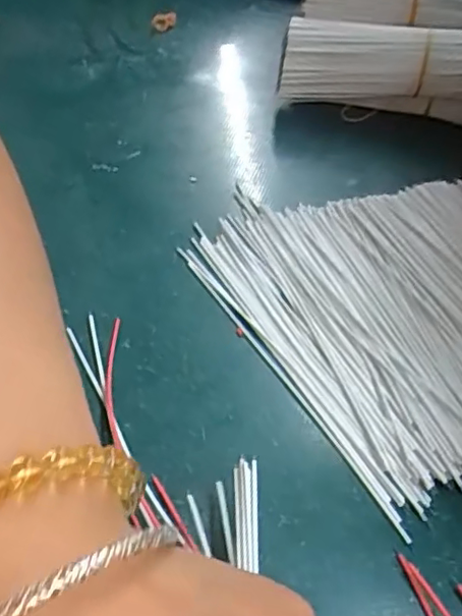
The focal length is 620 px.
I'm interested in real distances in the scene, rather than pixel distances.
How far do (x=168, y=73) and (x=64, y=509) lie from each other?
0.31m

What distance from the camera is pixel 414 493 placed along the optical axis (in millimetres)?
202

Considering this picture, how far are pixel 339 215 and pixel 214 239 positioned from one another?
2.33 inches

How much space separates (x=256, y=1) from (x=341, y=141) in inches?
6.31

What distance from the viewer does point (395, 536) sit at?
0.640 ft

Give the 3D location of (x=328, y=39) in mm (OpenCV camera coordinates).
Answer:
(52, -144, 330)

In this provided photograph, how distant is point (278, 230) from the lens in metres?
0.28

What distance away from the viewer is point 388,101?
337mm

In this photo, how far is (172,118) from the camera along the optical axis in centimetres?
34.3

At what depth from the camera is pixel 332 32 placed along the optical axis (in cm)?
33.0

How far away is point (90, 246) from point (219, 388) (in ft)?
0.32

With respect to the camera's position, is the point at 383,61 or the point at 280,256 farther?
the point at 383,61

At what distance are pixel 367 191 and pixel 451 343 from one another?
9.6 centimetres

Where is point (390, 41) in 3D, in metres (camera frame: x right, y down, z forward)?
(0.082, -0.138, 0.319)

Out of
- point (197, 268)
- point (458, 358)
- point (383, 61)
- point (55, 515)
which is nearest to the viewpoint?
point (55, 515)

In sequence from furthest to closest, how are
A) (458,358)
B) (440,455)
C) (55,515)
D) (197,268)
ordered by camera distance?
(197,268) → (458,358) → (440,455) → (55,515)

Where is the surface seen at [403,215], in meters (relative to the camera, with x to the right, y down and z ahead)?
(0.078, -0.042, 0.281)

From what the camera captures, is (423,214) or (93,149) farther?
(93,149)

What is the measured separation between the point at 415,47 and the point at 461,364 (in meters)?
0.17

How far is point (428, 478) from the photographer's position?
0.671 feet

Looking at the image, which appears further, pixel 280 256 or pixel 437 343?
pixel 280 256

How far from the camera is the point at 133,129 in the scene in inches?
13.40

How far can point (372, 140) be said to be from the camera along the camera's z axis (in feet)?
1.10
